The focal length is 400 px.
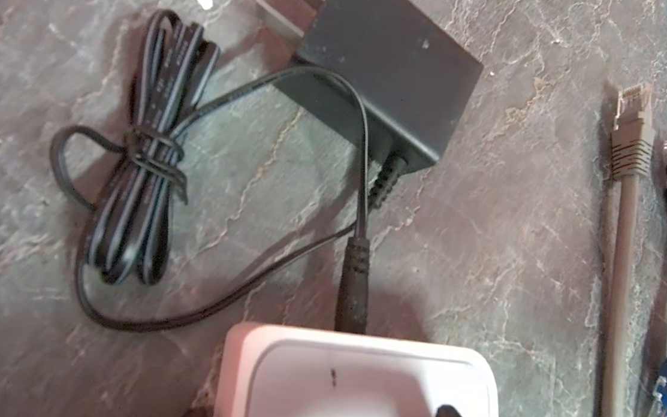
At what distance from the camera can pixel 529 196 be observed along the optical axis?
0.523ft

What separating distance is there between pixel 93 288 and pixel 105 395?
23 millimetres

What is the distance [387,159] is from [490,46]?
0.079 m

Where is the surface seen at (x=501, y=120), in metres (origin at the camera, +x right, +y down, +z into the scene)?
(0.066, -0.032, 0.161)

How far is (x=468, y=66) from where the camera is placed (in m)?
0.118

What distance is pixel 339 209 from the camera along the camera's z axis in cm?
12.5

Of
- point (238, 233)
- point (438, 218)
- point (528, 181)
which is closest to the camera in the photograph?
point (238, 233)

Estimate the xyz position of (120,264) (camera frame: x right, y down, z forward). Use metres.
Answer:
(-0.049, 0.012, 0.091)

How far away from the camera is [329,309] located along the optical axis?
4.65 inches

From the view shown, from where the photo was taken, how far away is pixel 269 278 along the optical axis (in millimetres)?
113

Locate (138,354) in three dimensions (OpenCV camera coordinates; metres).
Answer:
(-0.047, 0.033, 0.097)

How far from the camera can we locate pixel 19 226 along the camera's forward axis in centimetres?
9.1

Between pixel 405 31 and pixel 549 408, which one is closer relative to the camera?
pixel 405 31

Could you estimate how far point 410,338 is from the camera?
0.418 ft

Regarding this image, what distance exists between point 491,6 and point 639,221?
4.33 inches

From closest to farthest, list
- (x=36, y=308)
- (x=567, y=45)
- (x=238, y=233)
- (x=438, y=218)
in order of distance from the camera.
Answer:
(x=36, y=308) < (x=238, y=233) < (x=438, y=218) < (x=567, y=45)

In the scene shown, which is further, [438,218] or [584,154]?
[584,154]

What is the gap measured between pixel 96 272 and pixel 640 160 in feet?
0.667

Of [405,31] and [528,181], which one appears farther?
[528,181]

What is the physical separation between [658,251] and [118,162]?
0.218 meters

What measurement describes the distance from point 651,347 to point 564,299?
0.050 m

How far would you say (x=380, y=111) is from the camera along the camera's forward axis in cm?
10.9

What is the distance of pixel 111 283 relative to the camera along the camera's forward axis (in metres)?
0.092
